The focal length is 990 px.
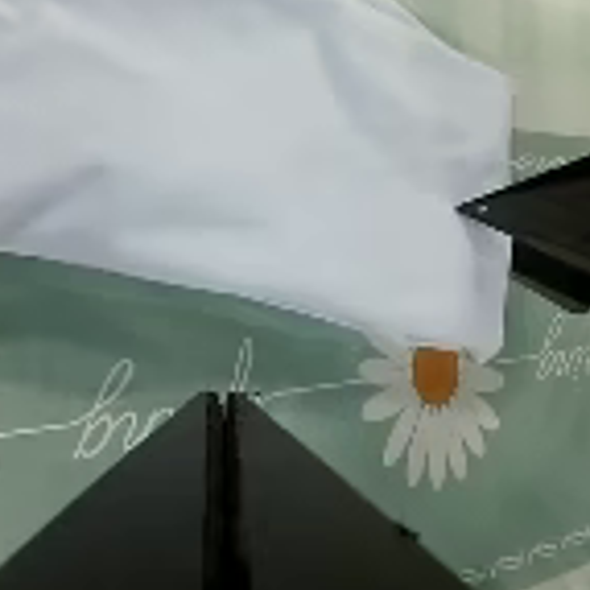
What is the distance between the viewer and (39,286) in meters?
0.366

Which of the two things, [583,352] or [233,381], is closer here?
[233,381]

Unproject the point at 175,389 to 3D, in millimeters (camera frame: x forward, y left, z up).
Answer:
(407, 49, -39)

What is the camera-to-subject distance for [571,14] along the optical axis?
62.4cm

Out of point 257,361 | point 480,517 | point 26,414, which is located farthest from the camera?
point 480,517

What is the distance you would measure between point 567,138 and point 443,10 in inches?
5.13

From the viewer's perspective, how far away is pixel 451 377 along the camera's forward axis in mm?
529

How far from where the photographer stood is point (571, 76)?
0.621 meters

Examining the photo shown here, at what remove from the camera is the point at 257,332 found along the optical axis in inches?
17.27

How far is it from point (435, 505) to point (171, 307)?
19.3 centimetres

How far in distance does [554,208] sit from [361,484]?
0.545 ft

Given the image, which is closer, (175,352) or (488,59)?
(175,352)

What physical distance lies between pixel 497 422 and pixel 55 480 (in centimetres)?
27.4

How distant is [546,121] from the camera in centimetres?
60.1

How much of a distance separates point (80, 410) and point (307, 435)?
121 mm

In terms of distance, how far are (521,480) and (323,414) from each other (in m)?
0.161

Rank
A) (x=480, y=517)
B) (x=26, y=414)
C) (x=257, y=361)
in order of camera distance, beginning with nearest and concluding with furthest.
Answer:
(x=26, y=414), (x=257, y=361), (x=480, y=517)

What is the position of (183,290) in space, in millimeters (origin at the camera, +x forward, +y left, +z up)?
(412, 46, 2)

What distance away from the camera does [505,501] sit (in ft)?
1.823

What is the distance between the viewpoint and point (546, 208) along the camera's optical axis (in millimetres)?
397

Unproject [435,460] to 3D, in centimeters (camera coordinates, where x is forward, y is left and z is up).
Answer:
(51.7, -7.2, -8.5)

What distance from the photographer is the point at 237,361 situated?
16.94 inches

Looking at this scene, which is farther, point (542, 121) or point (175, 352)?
point (542, 121)
